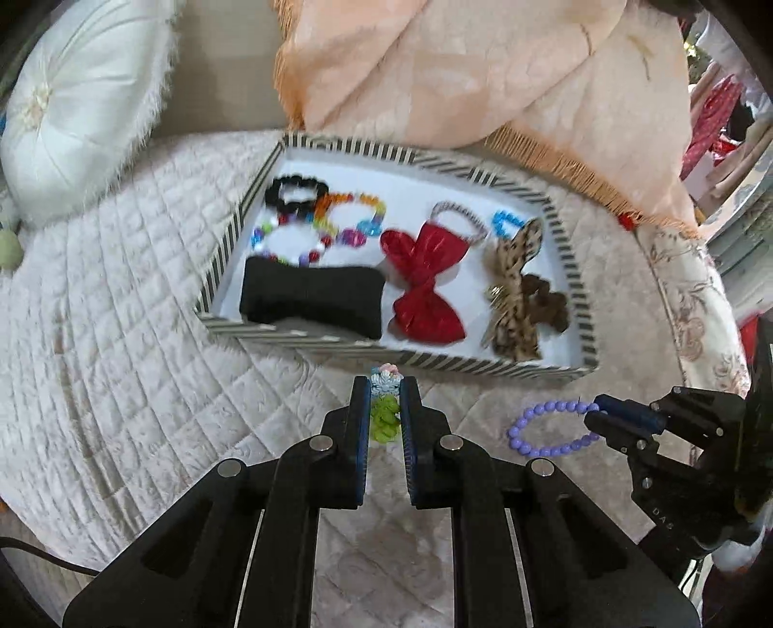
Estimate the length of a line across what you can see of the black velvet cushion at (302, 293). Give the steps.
Real size ≈ 10.1 cm
Opposite edges: (242, 285), (381, 304)
Apparent size = √((381 − 242)² + (304 − 285)²) = 140 px
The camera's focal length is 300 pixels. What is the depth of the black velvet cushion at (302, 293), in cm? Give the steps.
Distance = focal length × real size / apparent size = 300 × 10.1 / 140 = 21.6 cm
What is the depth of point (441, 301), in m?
0.237
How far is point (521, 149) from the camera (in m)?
0.348
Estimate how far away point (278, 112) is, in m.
0.346
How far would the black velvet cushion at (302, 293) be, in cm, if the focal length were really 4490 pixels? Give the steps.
Distance = focal length × real size / apparent size = 4490 × 10.1 / 140 = 323.9 cm
